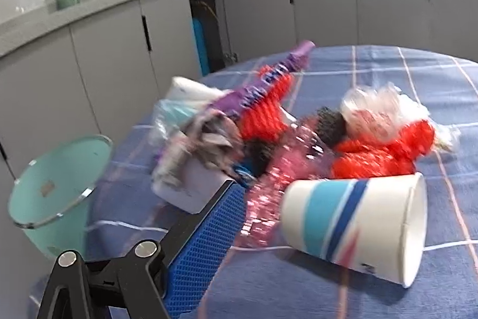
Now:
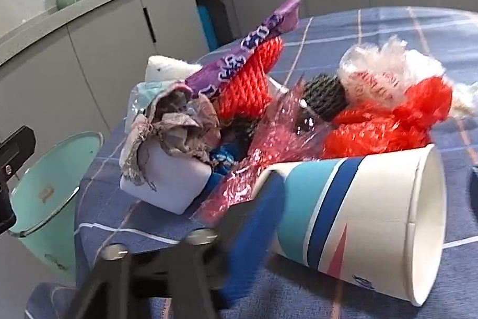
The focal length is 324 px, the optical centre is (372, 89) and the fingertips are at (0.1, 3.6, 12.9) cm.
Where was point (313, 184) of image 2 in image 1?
[333, 197]
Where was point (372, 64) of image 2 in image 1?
[370, 104]
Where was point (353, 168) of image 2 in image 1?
[363, 187]
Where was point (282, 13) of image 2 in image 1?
[298, 55]
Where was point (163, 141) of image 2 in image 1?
[201, 156]
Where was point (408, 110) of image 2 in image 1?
[400, 145]
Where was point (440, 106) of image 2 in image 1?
[425, 144]
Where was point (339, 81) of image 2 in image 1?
[341, 116]
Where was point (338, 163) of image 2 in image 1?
[351, 183]
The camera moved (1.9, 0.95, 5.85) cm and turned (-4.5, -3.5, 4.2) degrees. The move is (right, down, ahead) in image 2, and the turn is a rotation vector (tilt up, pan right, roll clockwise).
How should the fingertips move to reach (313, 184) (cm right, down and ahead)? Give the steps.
In image 1: (333, 197)
Lens distortion: small
Without the rotation = (333, 197) rotated by (4.5, 3.5, -4.2) degrees = (360, 171)
Shift in x = 360 - 313 = 47 px
Pixels from centre = 360 - 372 = -12 px
Depth = (focal length × move right - pixels from centre × move ahead) / shift = (324 × 1.9 - (-12) × 5.85) / 47 = (615.6 - (-70.2)) / 47 = 685.8 / 47 = 14.6 cm
Right of the camera ≈ -2.8 cm
Down from the camera ≈ 4.4 cm
Offset = (right, down, depth) - fingertips = (-2.8, 4.4, 14.6) - (0.1, 3.6, 12.9) = (-2.9, 0.8, 1.7) cm
Between the fingers? maybe
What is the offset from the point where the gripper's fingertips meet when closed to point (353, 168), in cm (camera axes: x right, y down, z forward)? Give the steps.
In image 1: (363, 187)
Lens distortion: small
Without the rotation = (363, 187) rotated by (4.5, 3.5, -4.2) degrees = (389, 160)
Shift in x = 389 - 353 = 36 px
Pixels from centre = 389 - 372 = 17 px
Depth = (focal length × move right - pixels from centre × move ahead) / shift = (324 × 1.9 - 17 × 5.85) / 36 = (615.6 - 99.45) / 36 = 516.15 / 36 = 14.3 cm
Right of the camera = (x - centre x) × depth / focal length = (353 - 372) × 14.3 / 324 = -0.8 cm
Down from the camera = (y - centre y) × depth / focal length = (168 - 89) × 14.3 / 324 = 3.5 cm
Offset = (right, down, depth) - fingertips = (-0.8, 3.5, 14.3) - (0.1, 3.6, 12.9) = (-0.9, -0.1, 1.4) cm
Between the fingers? maybe
